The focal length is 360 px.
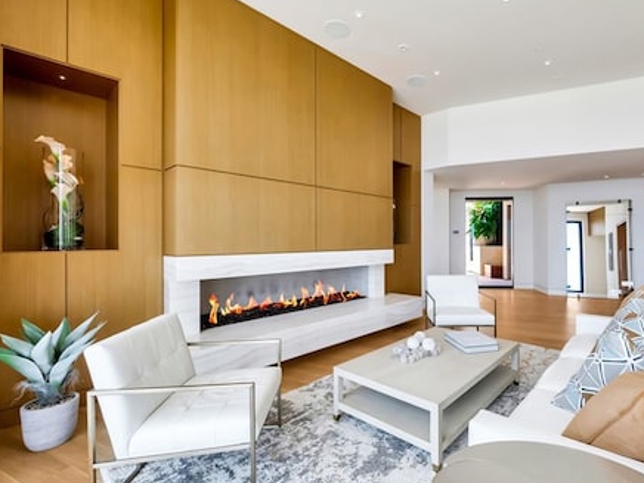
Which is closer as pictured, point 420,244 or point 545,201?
point 420,244

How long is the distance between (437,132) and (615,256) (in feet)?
16.6

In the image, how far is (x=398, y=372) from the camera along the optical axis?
7.53ft

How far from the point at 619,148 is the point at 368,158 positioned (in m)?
3.54

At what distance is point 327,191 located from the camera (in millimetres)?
4357

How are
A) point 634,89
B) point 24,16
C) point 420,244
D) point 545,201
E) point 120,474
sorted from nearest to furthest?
1. point 120,474
2. point 24,16
3. point 634,89
4. point 420,244
5. point 545,201

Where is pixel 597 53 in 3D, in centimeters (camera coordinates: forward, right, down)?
(371, 325, -221)

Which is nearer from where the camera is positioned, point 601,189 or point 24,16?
point 24,16

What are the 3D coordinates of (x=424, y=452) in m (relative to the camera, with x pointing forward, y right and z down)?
(2.06, 0.63, 1.26)

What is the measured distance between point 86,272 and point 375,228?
3229 mm

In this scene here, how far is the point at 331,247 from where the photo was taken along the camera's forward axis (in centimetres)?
441

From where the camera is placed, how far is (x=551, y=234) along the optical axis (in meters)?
7.34

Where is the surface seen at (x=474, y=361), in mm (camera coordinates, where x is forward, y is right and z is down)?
(2400, 1104, 852)

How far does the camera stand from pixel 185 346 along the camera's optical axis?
249 cm

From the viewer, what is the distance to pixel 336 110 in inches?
175

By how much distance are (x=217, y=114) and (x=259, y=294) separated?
205 cm

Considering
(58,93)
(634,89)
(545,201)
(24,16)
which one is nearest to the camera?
(24,16)

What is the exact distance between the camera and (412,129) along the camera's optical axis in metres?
6.08

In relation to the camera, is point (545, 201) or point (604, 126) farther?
point (545, 201)

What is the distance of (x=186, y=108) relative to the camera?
10.7 ft

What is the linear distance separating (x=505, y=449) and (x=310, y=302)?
3.81 m

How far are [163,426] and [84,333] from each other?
4.52 ft

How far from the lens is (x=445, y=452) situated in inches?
80.9
